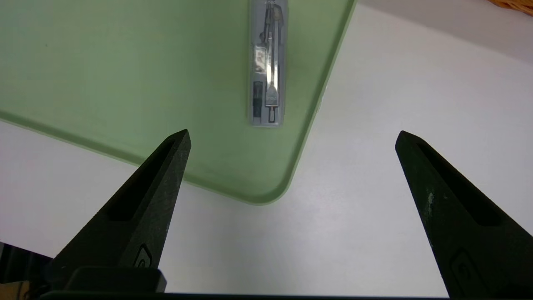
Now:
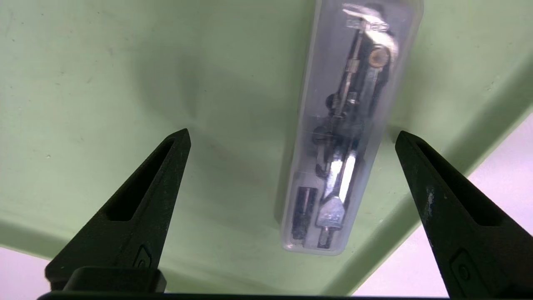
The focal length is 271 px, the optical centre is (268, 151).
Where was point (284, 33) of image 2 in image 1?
[241, 15]
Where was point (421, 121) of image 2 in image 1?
[307, 50]
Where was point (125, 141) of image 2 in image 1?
[168, 72]
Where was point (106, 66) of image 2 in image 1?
[165, 35]
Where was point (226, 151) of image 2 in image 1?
[218, 74]
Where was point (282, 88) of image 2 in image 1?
[242, 39]
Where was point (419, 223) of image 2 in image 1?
[319, 102]
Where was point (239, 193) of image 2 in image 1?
[225, 99]
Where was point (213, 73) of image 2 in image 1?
[212, 34]
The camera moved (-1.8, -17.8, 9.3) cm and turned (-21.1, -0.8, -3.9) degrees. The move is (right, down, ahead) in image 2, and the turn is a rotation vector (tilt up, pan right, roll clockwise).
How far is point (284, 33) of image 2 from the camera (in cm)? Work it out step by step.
Match in image 1: (241, 15)
Lens distortion: small
With the camera's turn undone = (241, 15) rotated by (21.1, 0.8, 3.9) degrees = (253, -149)
Disparity in y = -149 − 33 = -182 px
Pixels from centre = -149 − 151 = -300 px
Depth = (focal length × move down − pixels from centre × move ahead) ÷ disparity = (271 × (-17.8) − (-300) × 9.3) ÷ (-182) = (-4823.8 − (-2790)) ÷ (-182) = -2033.8 ÷ (-182) = 11.2 cm
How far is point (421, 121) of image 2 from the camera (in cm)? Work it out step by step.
Match in image 1: (307, 50)
Lens distortion: small
With the camera's turn undone = (307, 50) rotated by (21.1, 0.8, 3.9) degrees = (334, -85)
Disparity in y = -85 − 121 = -206 px
Pixels from centre = -85 − 151 = -236 px
Depth = (focal length × move down − pixels from centre × move ahead) ÷ disparity = (271 × (-17.8) − (-236) × 9.3) ÷ (-206) = (-4823.8 − (-2194.8)) ÷ (-206) = -2629 ÷ (-206) = 12.8 cm
